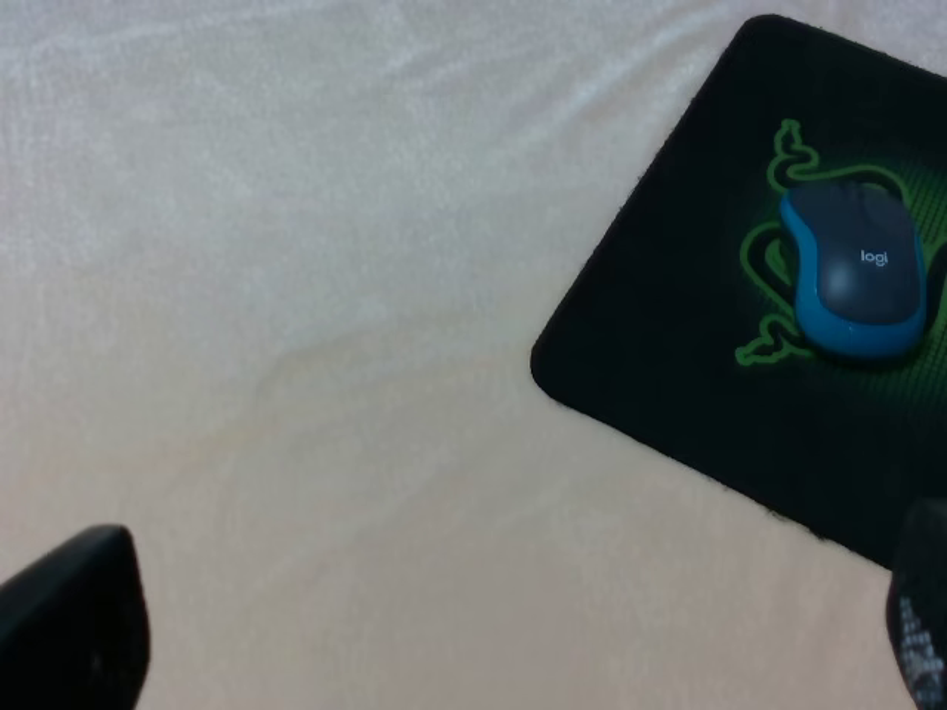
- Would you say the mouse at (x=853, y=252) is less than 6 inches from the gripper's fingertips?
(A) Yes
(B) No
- B
